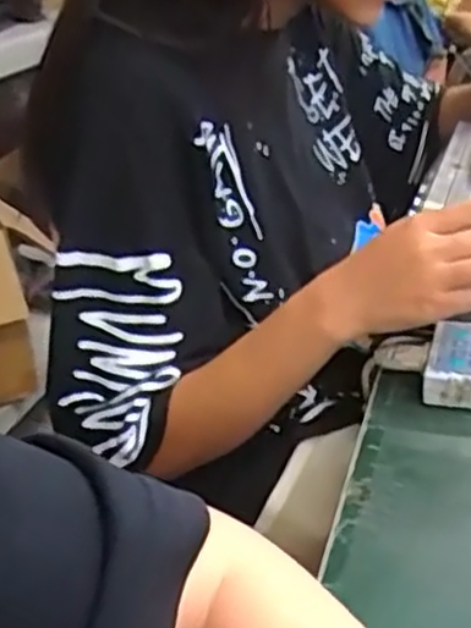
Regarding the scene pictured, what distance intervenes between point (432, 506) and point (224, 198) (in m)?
0.348

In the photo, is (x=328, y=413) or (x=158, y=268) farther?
(x=328, y=413)

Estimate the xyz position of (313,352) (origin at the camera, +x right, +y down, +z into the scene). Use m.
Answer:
(0.061, 0.030, 0.647)

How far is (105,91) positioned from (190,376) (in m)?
0.224

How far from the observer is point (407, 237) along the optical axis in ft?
1.980

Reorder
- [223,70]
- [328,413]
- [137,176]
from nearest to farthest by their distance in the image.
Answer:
[137,176]
[223,70]
[328,413]

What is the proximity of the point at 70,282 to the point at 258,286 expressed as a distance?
0.168 m

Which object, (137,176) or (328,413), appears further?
(328,413)

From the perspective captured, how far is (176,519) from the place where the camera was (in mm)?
291

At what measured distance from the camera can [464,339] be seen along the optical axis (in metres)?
0.641

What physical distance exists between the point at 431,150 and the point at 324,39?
0.215 m

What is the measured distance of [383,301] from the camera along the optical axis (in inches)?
23.96

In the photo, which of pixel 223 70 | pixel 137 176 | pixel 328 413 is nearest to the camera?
pixel 137 176

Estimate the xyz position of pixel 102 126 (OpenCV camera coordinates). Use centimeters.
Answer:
(-9.2, -13.1, 64.6)

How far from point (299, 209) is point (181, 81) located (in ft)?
0.611

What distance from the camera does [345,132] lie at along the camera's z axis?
0.901 meters

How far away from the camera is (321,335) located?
2.074 feet

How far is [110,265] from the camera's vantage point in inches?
27.35

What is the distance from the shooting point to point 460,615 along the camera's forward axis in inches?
17.14

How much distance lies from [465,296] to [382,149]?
469 mm

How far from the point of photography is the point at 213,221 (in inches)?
29.27

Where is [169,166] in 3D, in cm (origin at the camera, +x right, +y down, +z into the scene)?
(-4.6, -10.7, 66.1)
